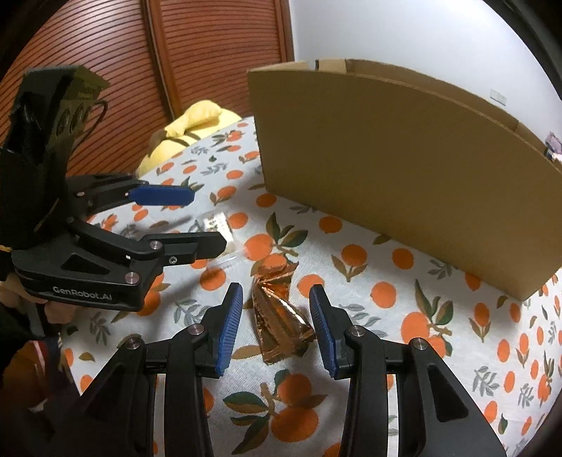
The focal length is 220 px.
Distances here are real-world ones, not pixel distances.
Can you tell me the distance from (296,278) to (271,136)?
11.3 cm

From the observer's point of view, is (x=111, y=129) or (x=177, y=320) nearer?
(x=177, y=320)

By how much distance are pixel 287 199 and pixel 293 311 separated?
0.120m

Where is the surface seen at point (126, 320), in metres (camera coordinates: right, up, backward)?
(-0.121, -0.071, -0.136)

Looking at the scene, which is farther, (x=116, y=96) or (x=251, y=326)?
(x=116, y=96)

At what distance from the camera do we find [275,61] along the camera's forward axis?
34.58 inches

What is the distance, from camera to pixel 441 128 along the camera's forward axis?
0.082m

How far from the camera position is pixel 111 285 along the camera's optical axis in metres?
0.072

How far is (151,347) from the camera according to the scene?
0.225 feet

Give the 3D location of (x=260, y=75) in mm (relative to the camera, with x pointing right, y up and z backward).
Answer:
(-11, 112, -125)

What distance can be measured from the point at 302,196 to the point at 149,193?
137 millimetres

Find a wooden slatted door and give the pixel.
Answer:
(197, 53)

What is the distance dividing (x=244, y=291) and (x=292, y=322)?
4.6 centimetres

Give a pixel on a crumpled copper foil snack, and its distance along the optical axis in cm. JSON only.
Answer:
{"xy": [278, 309], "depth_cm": 11.8}

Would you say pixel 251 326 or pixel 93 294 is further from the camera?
pixel 251 326

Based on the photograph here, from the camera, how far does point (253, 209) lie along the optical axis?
206 millimetres

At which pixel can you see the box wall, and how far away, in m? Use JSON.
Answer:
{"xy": [386, 169], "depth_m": 0.125}

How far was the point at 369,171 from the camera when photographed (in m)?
0.135

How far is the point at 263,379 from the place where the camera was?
10.8cm

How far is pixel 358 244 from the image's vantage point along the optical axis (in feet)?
0.547
